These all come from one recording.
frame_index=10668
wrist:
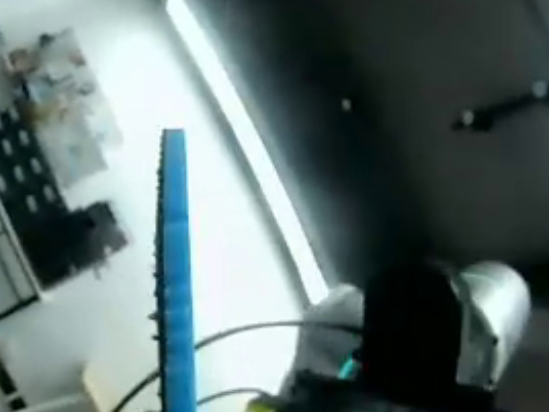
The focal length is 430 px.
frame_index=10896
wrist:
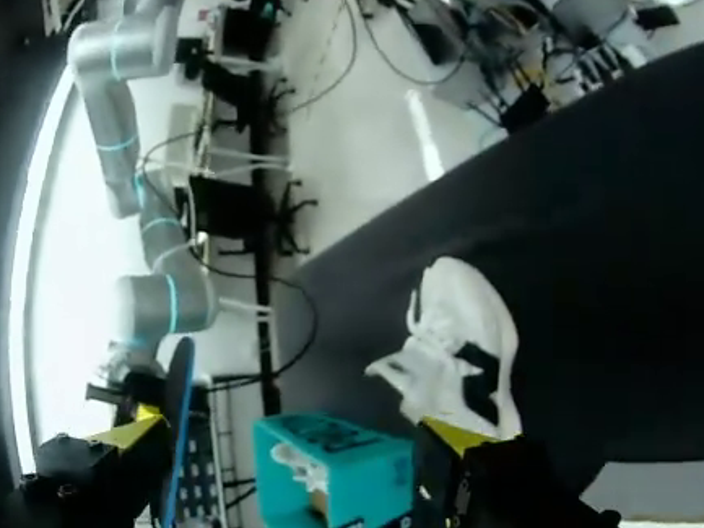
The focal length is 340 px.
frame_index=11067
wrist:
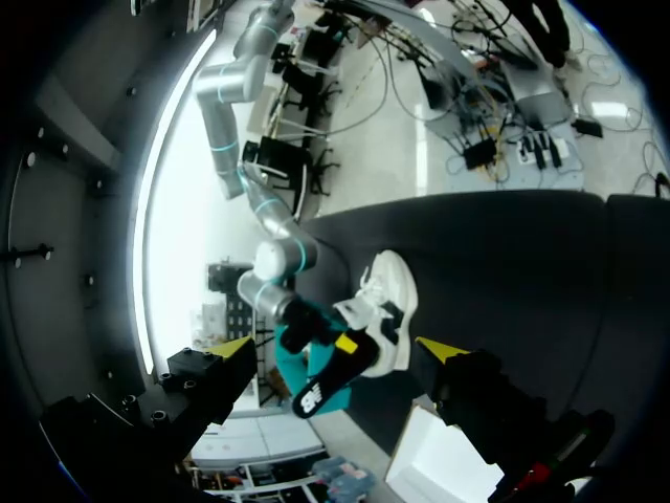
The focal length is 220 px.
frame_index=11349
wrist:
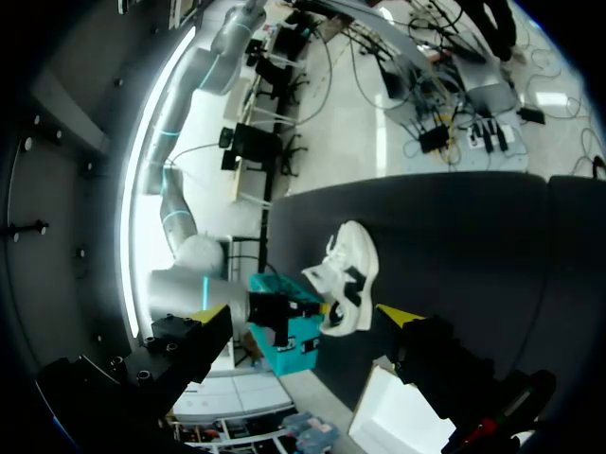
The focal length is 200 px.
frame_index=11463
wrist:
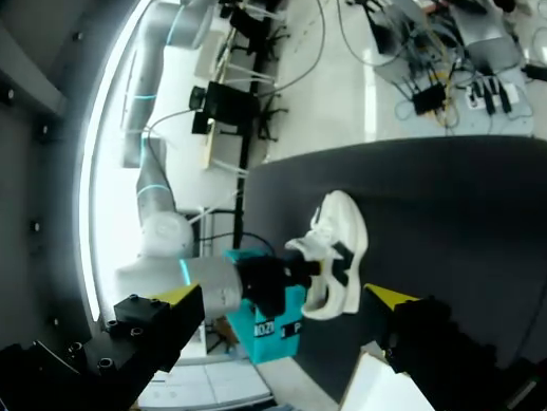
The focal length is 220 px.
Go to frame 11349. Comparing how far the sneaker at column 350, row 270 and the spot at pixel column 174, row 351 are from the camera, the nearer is the spot at pixel column 174, row 351.
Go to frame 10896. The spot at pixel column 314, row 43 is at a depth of 2.61 meters.
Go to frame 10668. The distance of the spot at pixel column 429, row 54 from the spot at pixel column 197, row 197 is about 1.98 meters.
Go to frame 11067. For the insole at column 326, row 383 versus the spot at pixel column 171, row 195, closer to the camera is the insole at column 326, row 383.
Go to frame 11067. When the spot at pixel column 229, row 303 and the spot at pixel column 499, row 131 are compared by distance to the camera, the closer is the spot at pixel column 499, row 131.
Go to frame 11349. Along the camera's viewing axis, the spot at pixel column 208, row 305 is 0.29 meters out.
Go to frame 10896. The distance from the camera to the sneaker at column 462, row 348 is 0.36 meters.
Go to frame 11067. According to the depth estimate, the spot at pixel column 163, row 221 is 2.46 meters from the camera.
